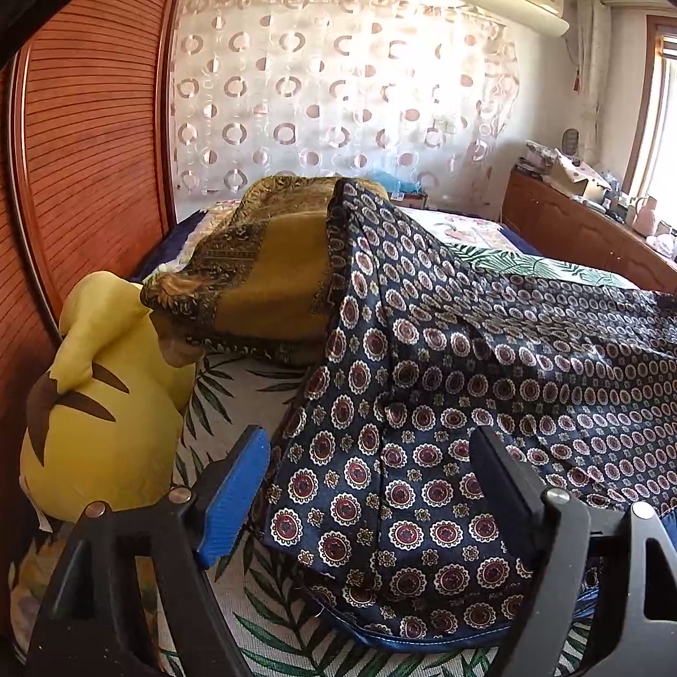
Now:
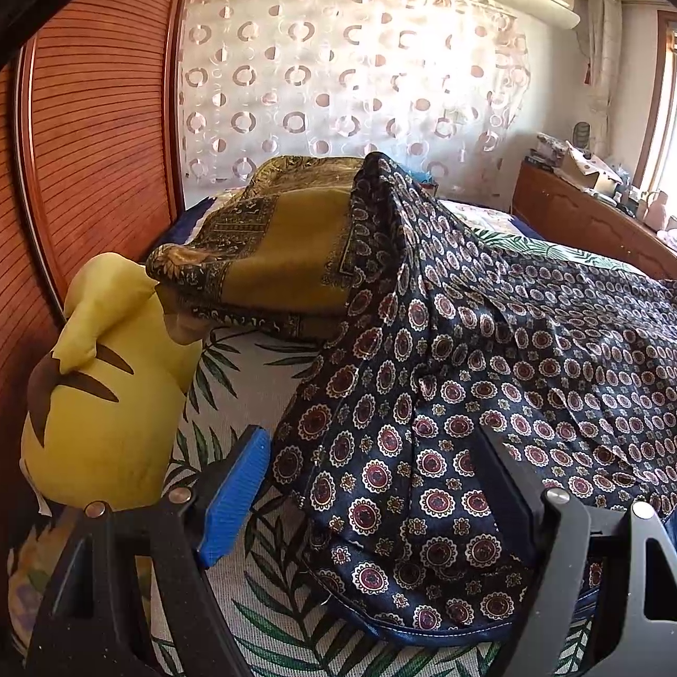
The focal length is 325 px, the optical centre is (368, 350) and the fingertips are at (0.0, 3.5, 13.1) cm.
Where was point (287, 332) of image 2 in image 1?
[278, 359]
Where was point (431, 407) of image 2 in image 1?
[400, 434]
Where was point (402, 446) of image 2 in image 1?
[371, 478]
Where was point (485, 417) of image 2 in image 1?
[454, 447]
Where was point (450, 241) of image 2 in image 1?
[423, 260]
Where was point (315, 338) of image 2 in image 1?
[305, 364]
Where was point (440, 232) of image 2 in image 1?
[412, 252]
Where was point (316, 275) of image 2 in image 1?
[305, 305]
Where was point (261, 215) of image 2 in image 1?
[251, 243]
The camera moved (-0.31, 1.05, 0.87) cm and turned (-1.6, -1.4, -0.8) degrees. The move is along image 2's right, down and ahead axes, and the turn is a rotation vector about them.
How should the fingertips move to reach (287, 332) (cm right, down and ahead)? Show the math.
Same point in image 1: (278, 359)
Lens distortion: small
Corrected for the turn = (278, 359) rotated by (1.6, 1.4, 0.8) degrees = (286, 349)
Parallax in y = 349 − 332 = 17 px
Pixels from centre = 349 − 350 = -1 px
Depth = (focal length × move down − pixels from centre × move ahead) ÷ parallax = (325 × 1.05 − (-1) × 0.87) ÷ 17 = (341.25 − (-0.87)) ÷ 17 = 342.12 ÷ 17 = 20.1 cm
Right of the camera = (x − centre x) × depth ÷ focal length = (287 − 368) × 20.1 ÷ 325 = -5.0 cm
Down from the camera = (y − centre y) × depth ÷ focal length = (332 − 350) × 20.1 ÷ 325 = -1.1 cm
From the fingertips = (right, down, depth) − fingertips = (-5.0, -1.1, 20.1) − (0.0, 3.5, 13.1) = (-5.0, -4.6, 7.0) cm
Between the fingers? no
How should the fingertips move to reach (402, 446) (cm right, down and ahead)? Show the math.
Same point in image 1: (371, 478)
Lens distortion: too large to triangulate
Depth by eye ≈ 14.2 cm
Right of the camera ≈ 1.6 cm
Down from the camera ≈ 4.4 cm
From the fingertips = (right, down, depth) − fingertips = (1.6, 4.4, 14.2) − (0.0, 3.5, 13.1) = (1.6, 0.9, 1.1) cm
Between the fingers? maybe
